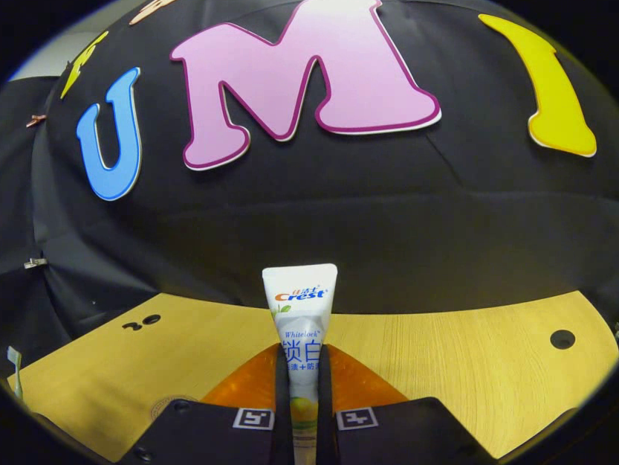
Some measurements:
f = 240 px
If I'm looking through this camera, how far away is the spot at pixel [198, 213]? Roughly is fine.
0.38 metres
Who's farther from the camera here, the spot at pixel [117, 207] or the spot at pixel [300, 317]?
The spot at pixel [117, 207]
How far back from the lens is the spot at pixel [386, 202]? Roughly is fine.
0.29 metres
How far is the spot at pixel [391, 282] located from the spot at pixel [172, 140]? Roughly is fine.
0.44 metres
